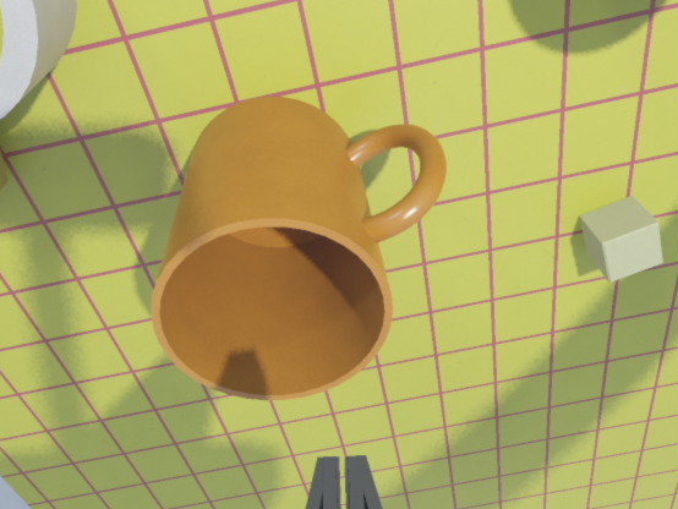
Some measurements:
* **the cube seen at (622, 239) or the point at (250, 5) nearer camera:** The point at (250, 5).
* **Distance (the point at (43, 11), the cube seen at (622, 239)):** 0.277 meters.
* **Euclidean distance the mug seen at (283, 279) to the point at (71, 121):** 0.123 meters.
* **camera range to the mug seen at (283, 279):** 0.288 meters.
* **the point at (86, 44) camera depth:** 0.247 meters.
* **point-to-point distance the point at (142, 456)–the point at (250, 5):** 0.319 meters.
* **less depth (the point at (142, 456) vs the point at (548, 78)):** The point at (548, 78).
